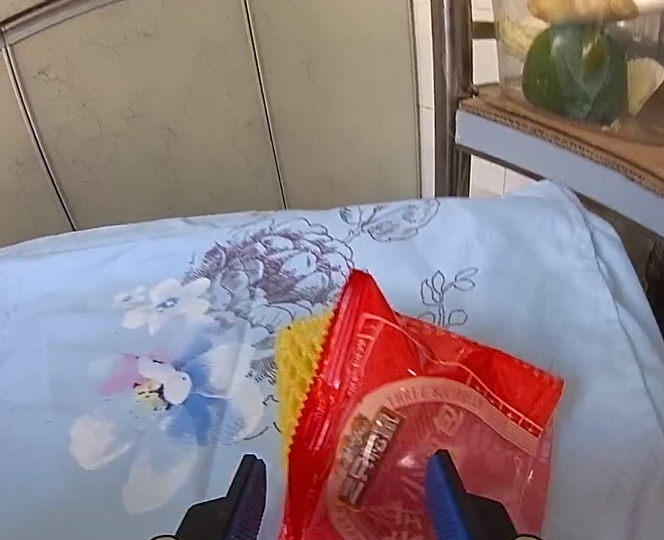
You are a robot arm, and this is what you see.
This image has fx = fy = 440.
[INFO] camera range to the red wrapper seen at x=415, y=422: 4.5 inches
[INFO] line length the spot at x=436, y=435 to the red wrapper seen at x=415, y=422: 0.3 inches
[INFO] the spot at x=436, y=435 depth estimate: 4.4 inches
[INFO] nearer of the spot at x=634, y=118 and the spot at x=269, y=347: The spot at x=269, y=347
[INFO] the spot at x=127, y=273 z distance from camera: 10.6 inches
